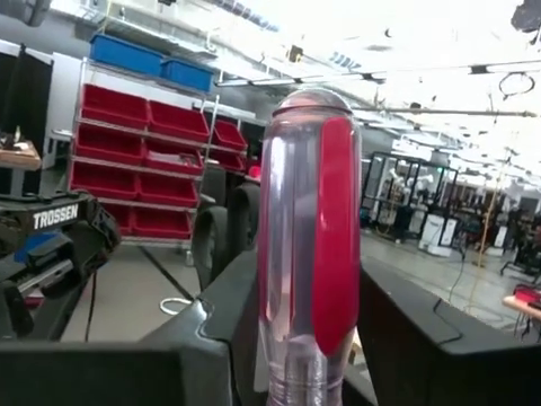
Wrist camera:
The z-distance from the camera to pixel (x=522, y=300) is 77 inches.
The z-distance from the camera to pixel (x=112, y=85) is 125 inches.
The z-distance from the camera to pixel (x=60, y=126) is 134 inches.
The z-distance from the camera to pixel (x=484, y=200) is 205 inches.
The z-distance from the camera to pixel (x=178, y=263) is 143 inches.
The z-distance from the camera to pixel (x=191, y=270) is 140 inches.
